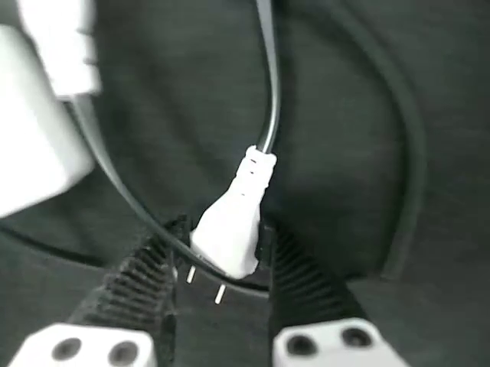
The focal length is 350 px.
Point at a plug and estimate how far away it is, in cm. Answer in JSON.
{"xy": [225, 236], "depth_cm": 11.6}
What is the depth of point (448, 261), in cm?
13.4
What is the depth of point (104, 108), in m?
0.111
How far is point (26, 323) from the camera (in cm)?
15.4
